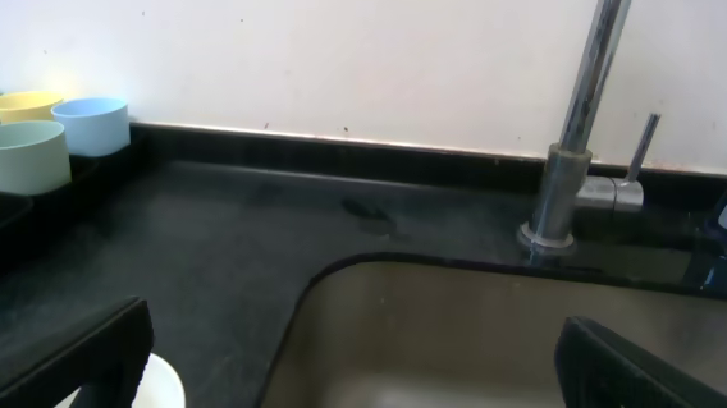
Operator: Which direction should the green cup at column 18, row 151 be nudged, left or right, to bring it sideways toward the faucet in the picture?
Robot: right
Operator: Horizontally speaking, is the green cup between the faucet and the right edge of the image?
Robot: no
